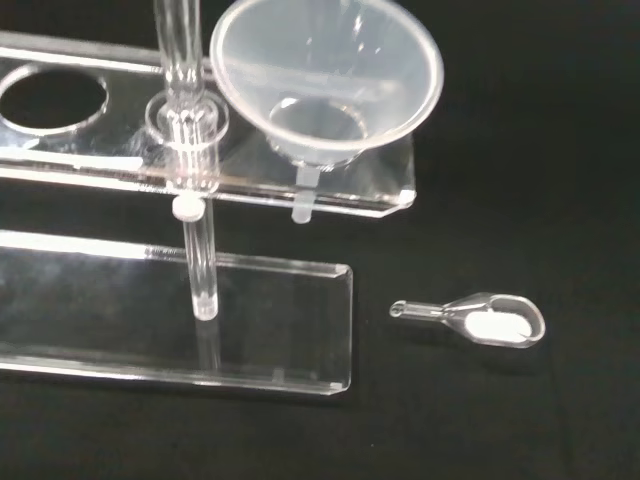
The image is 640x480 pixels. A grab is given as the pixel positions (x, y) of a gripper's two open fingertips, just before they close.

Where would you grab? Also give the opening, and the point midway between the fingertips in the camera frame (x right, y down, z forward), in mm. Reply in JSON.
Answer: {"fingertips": [[486, 343], [490, 290]], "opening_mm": 44, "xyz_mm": [117, 53, 435]}

